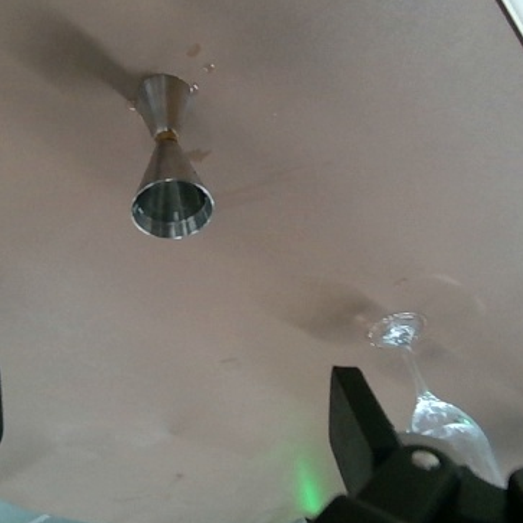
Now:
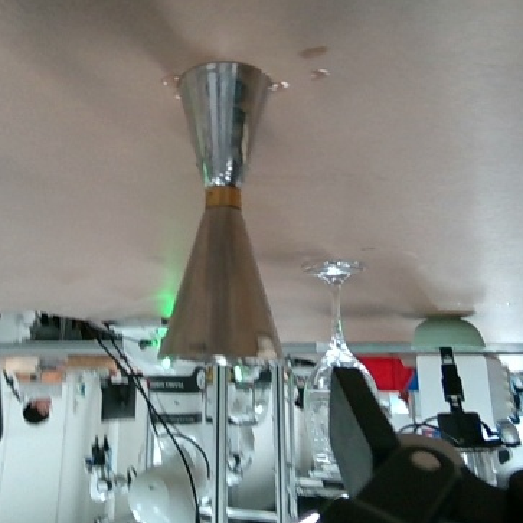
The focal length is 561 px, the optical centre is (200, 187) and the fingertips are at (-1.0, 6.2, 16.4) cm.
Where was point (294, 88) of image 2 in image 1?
[203, 87]
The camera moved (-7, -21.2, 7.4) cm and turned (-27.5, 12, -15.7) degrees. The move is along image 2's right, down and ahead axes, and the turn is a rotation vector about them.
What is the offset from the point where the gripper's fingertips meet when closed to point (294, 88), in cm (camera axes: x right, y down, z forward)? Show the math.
In image 1: (203, 87)
Lens distortion: small
With the camera's turn undone = (203, 87) rotated by (27.5, -12, 15.7) degrees = (148, -260)
Disparity in y = -260 - 88 = -348 px
Pixels from centre = -260 - 187 = -447 px
Depth = (focal length * move down - pixels from centre * move ahead) / disparity = (561 * (-21.2) - (-447) * 7.4) / (-348) = (-11893.2 - (-3307.8)) / (-348) = -8585.4 / (-348) = 24.7 cm
Right of the camera = (x - centre x) * depth / focal length = (294 - 200) * 24.7 / 561 = 4.1 cm
Down from the camera = (y - centre y) * depth / focal length = (88 - 187) * 24.7 / 561 = -4.4 cm
From the fingertips = (right, down, depth) - fingertips = (4.1, -4.4, 24.7) - (-1.0, 6.2, 16.4) = (5.1, -10.6, 8.3) cm
Would the fingertips close on that exact spot? no
